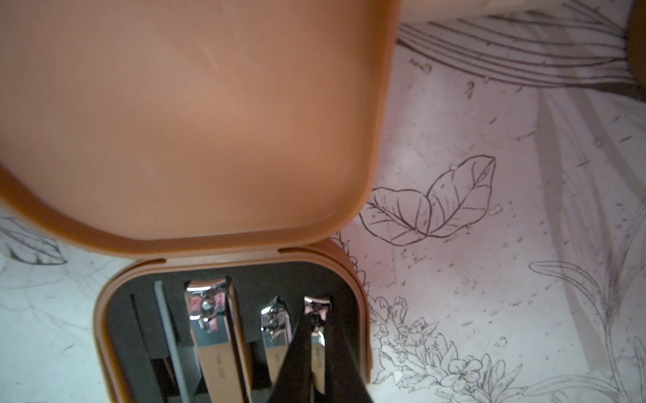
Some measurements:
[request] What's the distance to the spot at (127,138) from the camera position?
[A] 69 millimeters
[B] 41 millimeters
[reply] A
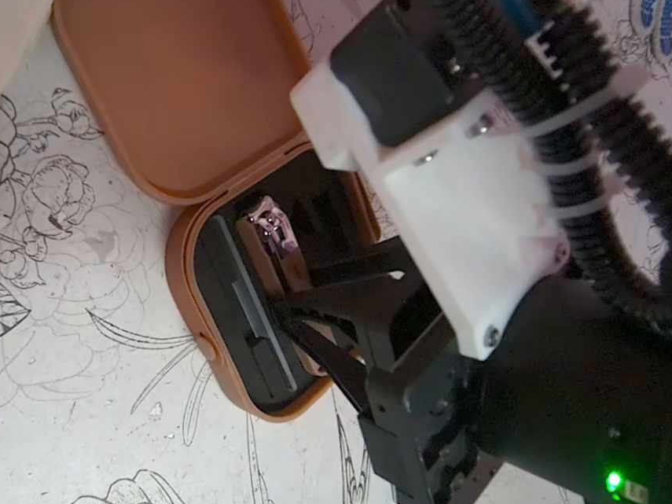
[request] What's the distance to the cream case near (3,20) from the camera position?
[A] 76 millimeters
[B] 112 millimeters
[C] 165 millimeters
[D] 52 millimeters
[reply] C
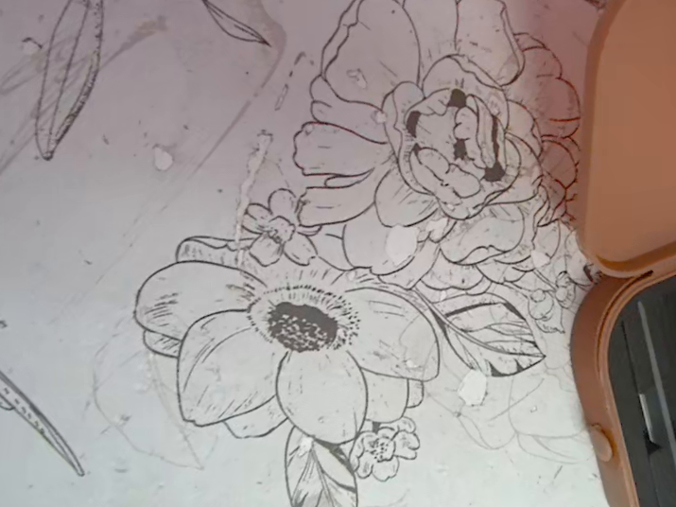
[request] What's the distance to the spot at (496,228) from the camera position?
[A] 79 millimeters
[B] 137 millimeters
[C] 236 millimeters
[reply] C
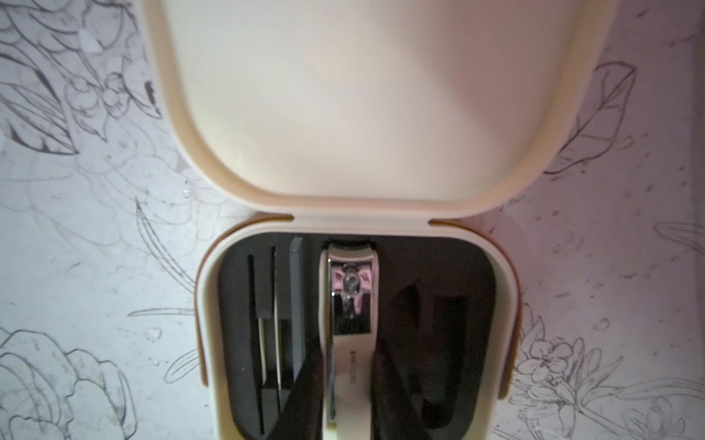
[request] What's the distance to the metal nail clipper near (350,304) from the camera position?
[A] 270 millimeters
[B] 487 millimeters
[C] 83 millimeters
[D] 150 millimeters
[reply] C
